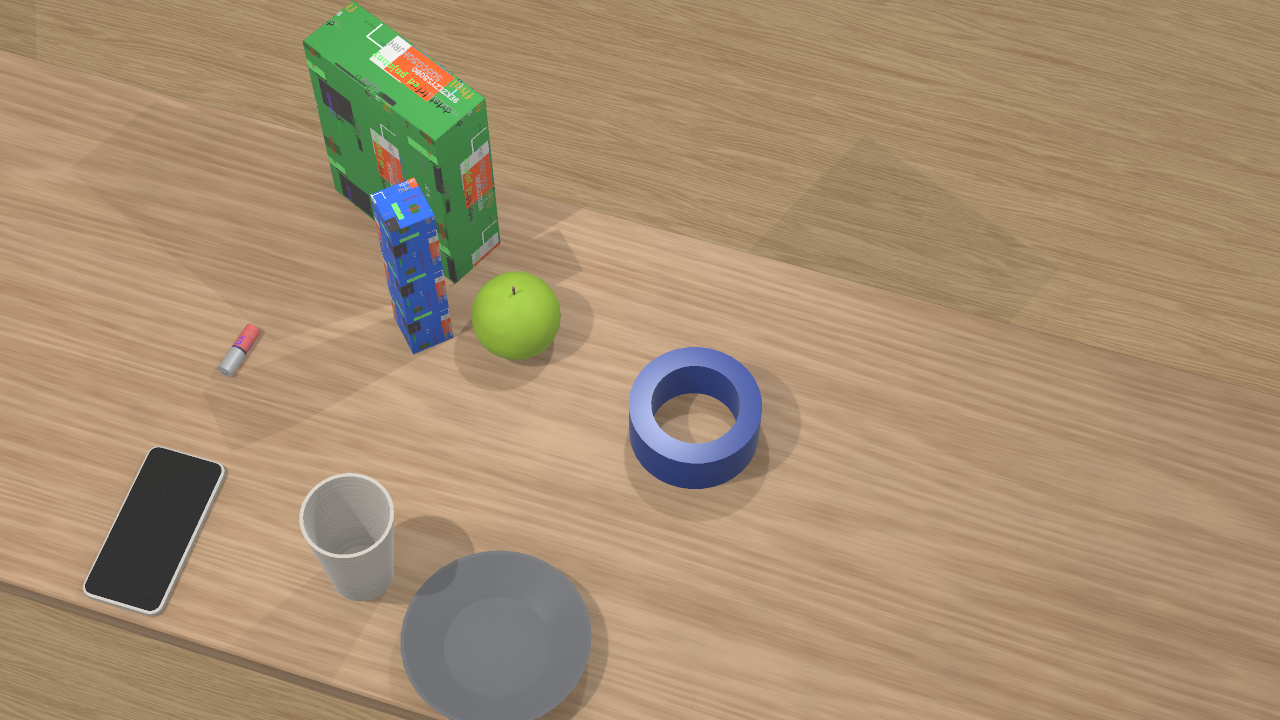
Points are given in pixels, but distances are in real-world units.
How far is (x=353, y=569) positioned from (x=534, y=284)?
310 millimetres

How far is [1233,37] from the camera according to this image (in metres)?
3.16

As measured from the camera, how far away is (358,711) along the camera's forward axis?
102.14 inches

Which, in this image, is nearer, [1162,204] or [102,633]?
[102,633]

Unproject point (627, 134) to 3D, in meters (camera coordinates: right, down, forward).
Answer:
(-0.019, -0.341, 3.060)

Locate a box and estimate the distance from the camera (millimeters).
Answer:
(413,264), 1692 millimeters

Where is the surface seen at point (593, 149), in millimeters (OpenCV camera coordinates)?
(-70, -317, 3045)

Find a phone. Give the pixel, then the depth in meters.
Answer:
(154, 531), 1.710 meters

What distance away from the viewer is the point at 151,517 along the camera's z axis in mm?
1717

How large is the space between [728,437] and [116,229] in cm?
61.3

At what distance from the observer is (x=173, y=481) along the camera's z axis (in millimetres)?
1734

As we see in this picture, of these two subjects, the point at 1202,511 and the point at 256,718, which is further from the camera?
the point at 256,718

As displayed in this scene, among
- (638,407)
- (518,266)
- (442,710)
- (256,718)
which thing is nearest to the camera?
(442,710)

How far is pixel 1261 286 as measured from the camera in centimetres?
292.3

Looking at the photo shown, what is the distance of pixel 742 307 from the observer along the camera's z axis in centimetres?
183.3

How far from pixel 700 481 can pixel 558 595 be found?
0.16 m

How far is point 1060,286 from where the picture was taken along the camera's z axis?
2.92 metres

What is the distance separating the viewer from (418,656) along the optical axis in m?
1.65

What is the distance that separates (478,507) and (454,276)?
9.01 inches
